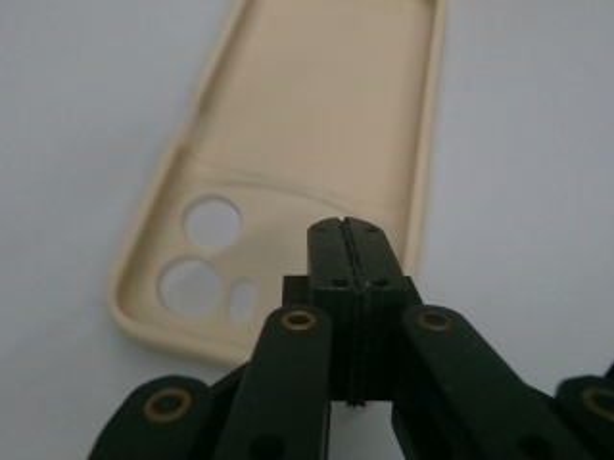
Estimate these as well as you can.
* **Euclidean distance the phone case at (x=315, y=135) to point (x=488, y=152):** 0.06 meters
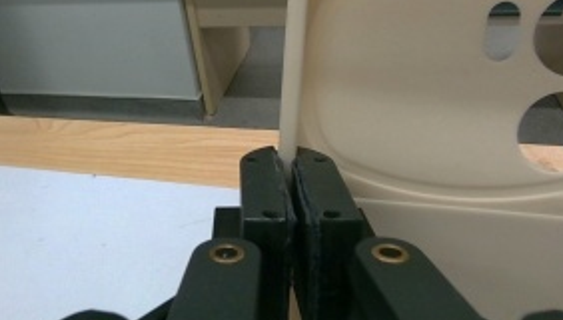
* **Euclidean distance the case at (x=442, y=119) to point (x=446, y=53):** 0.02 meters
